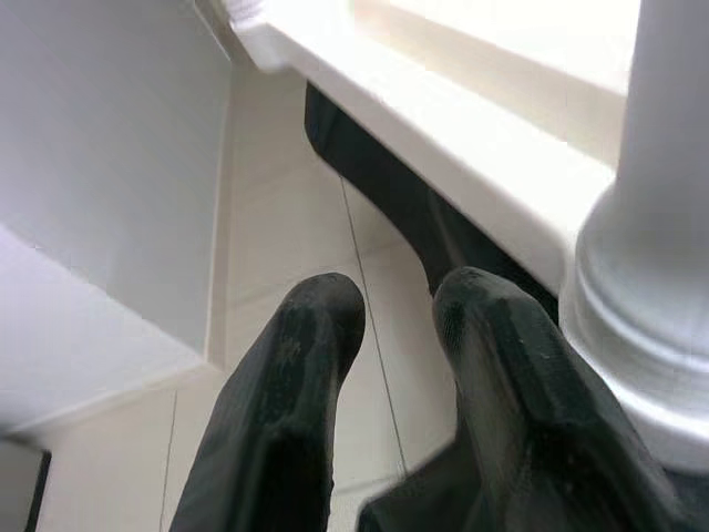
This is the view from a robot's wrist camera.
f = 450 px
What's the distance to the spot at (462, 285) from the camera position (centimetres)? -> 8.8 cm
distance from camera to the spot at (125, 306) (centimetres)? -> 82.5 cm
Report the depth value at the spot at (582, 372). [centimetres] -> 6.1 cm
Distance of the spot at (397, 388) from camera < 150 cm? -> Yes
